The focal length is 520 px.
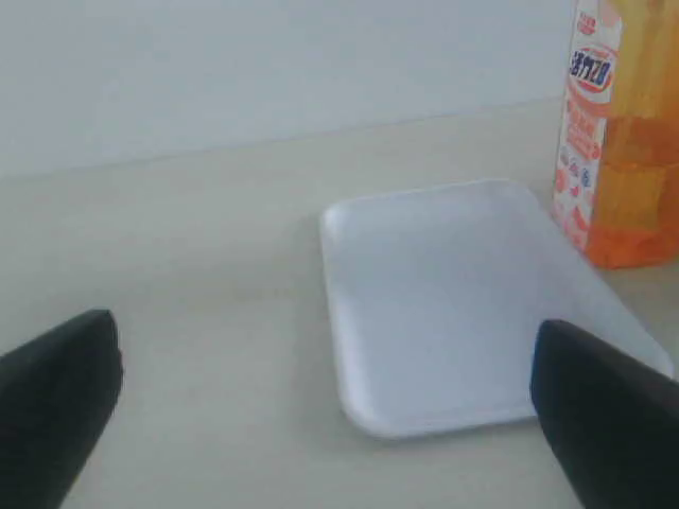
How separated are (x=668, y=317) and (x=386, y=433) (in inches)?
8.32

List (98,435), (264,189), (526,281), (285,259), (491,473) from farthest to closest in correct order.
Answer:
(264,189), (285,259), (526,281), (491,473), (98,435)

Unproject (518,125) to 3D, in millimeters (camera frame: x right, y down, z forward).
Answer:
(220, -128, 637)

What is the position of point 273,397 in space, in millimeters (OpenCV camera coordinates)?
(-42, 109, 343)

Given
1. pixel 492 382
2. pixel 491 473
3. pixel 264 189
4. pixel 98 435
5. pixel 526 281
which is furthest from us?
pixel 264 189

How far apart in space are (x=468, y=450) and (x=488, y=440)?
0.044ft

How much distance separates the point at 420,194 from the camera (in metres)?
0.528

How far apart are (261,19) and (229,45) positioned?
4.9cm

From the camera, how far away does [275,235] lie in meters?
0.500

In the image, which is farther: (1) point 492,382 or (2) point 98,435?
(1) point 492,382

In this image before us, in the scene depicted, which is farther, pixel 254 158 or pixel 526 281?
pixel 254 158

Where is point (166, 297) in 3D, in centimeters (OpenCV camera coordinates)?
(-14.5, 5.6, 44.3)

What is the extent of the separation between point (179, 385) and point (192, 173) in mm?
333

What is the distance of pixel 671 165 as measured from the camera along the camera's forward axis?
1.149 ft

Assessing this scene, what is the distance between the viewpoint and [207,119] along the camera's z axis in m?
0.671

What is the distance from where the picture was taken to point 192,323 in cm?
41.1

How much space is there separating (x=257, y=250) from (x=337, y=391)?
0.606 ft

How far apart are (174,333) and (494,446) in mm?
245

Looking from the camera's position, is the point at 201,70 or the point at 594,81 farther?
the point at 201,70

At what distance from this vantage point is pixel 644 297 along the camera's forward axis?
0.377 metres

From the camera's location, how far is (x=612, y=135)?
1.131 ft

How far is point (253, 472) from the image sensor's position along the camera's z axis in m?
0.300

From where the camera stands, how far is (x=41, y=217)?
23.07 inches
